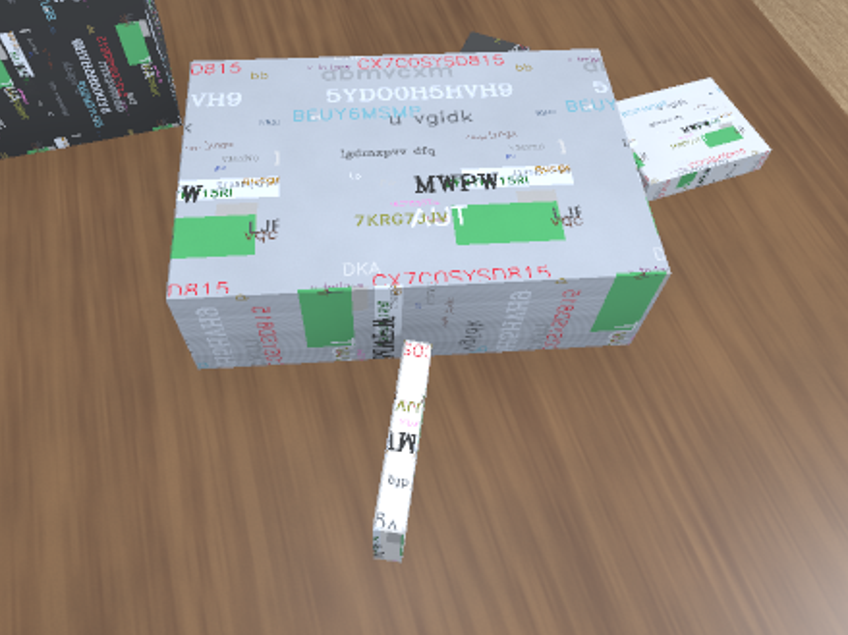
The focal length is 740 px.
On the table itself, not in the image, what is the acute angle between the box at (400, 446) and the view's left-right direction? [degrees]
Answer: 82°
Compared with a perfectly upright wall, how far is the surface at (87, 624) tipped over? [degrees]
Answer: 90°
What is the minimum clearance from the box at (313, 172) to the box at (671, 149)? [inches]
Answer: 0.4in
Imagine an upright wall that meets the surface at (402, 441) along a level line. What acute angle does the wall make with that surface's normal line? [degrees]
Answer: 0°
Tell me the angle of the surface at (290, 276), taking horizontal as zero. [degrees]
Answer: 0°
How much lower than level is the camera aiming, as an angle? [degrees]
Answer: 58°
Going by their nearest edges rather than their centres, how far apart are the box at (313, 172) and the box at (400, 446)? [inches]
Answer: 0.5in
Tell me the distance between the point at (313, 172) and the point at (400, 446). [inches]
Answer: 4.3in
